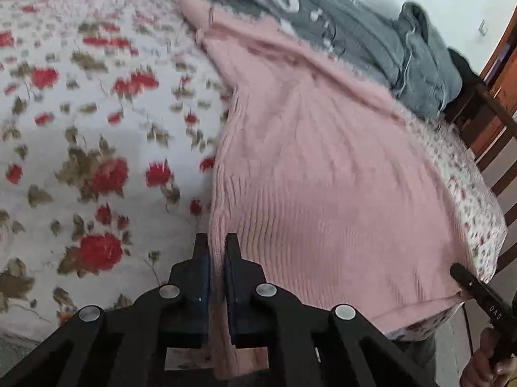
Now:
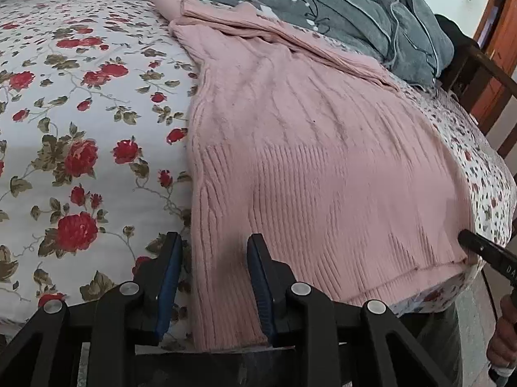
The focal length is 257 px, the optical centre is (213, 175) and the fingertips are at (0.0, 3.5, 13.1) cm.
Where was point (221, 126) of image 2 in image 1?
[247, 155]
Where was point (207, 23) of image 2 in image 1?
[235, 38]
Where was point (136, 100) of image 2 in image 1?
[169, 119]
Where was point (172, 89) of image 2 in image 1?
[204, 111]
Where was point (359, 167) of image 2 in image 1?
[366, 206]
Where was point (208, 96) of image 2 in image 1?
[239, 124]
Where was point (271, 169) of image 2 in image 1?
[288, 204]
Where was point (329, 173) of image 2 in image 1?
[340, 212]
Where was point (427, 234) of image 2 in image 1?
[419, 273]
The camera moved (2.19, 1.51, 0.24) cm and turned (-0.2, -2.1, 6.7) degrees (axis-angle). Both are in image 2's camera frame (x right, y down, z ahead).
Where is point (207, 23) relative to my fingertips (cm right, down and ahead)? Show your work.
Same point in image 1: (235, 38)
Lens distortion: too large to triangulate
Depth by eye: about 24.5 cm
Right of the camera: about -0.7 cm
Down from the camera: about -16.6 cm
From the fingertips = (right, down, depth) - fingertips = (-0.7, -16.6, 24.5) - (0.0, 3.5, 13.1) = (-0.7, -20.1, 11.4) cm
Between the fingers? no
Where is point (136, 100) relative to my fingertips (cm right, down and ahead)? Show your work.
Same point in image 1: (169, 119)
Lens distortion: too large to triangulate
Depth by eye: about 14.6 cm
Right of the camera: about -4.7 cm
Down from the camera: about -4.6 cm
From the fingertips = (right, down, depth) - fingertips = (-4.7, -4.6, 14.6) - (0.0, 3.5, 13.1) = (-4.7, -8.1, 1.5) cm
Between the fingers? no
